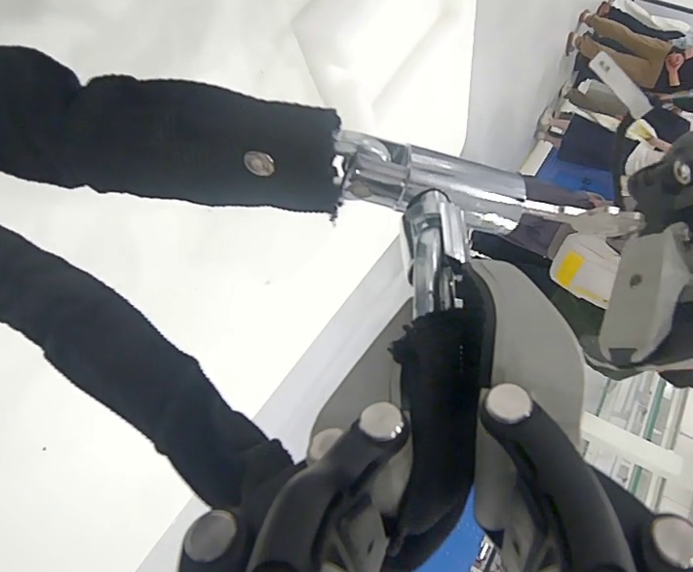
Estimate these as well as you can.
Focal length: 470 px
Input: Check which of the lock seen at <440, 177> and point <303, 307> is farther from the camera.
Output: Probably point <303, 307>.
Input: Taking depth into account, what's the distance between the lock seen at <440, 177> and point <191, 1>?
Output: It comes to 31.5 centimetres.
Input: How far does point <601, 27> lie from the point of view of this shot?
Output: Close to 362.1 centimetres.
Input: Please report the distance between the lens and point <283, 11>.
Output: It's 40.9 centimetres away.
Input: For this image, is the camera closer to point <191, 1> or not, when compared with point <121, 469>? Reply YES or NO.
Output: YES
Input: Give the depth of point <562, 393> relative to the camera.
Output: I'd estimate 8.3 centimetres.
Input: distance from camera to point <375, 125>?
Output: Roughly 52.4 centimetres.
